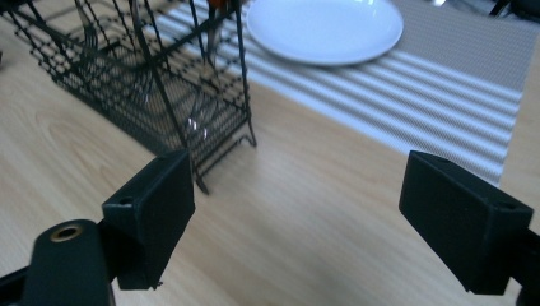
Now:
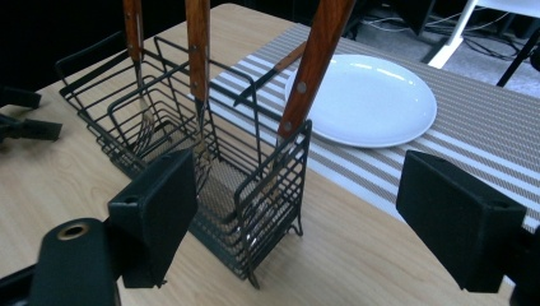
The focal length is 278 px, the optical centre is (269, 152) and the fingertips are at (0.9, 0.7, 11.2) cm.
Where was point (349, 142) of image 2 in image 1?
[308, 58]
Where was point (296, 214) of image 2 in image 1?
[244, 121]
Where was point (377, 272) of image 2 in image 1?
[331, 176]
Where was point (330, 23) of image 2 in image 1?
out of view
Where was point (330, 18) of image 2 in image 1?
out of view
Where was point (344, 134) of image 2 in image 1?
[304, 53]
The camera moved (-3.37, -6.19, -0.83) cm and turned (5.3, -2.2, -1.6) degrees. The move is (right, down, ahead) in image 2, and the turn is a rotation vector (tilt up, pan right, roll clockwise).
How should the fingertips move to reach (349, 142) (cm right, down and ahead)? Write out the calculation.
Match in image 1: (308, 58)
Lens distortion: small
Without the rotation = (308, 58) rotated by (-5.3, 2.2, 1.6) degrees = (320, 87)
Shift in y = 87 - 142 = -55 px
Pixels from centre = 87 - 152 = -65 px
Depth = (focal length · move down - pixels from centre · move ahead) / shift = (278 · (-6.19) - (-65) · (-0.83)) / (-55) = (-1720.82 - 53.95) / (-55) = -1774.77 / (-55) = 32.3 cm
Right of the camera = (x - centre x) · depth / focal length = (349 - 269) · 32.3 / 278 = 9.3 cm
Down from the camera = (y - centre y) · depth / focal length = (142 - 152) · 32.3 / 278 = -1.2 cm
From the fingertips = (right, down, depth) - fingertips = (9.3, -1.2, 32.3) - (0.9, 0.7, 11.2) = (8.4, -1.9, 21.1) cm
Between the fingers? no
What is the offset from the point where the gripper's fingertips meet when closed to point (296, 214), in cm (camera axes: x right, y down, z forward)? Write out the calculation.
Match in image 1: (244, 121)
Lens distortion: small
Without the rotation = (244, 121) rotated by (-5.3, 2.2, 1.6) degrees = (255, 146)
Shift in y = 146 - 214 = -68 px
Pixels from centre = 146 - 152 = -6 px
Depth = (focal length · move down - pixels from centre · move ahead) / shift = (278 · (-6.19) - (-6) · (-0.83)) / (-68) = (-1720.82 - 4.98) / (-68) = -1725.8 / (-68) = 25.4 cm
Right of the camera = (x - centre x) · depth / focal length = (296 - 269) · 25.4 / 278 = 2.5 cm
Down from the camera = (y - centre y) · depth / focal length = (214 - 152) · 25.4 / 278 = 5.7 cm
From the fingertips = (right, down, depth) - fingertips = (2.5, 5.7, 25.4) - (0.9, 0.7, 11.2) = (1.6, 5.0, 14.2) cm
Between the fingers? no
